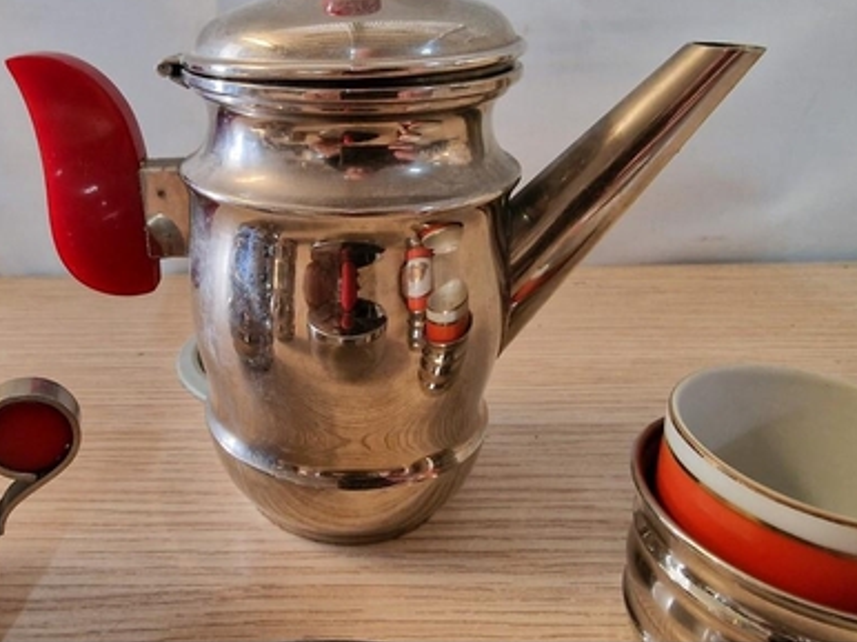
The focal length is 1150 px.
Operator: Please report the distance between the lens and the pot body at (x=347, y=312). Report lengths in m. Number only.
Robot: 0.311
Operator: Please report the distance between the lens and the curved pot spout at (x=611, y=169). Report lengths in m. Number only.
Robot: 0.351
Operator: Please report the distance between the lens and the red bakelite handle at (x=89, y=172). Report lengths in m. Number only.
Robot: 0.351
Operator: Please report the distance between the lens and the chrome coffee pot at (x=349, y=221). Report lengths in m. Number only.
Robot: 0.302
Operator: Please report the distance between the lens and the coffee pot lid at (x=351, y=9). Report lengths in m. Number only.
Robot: 0.302
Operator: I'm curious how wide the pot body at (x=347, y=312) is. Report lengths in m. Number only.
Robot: 0.084
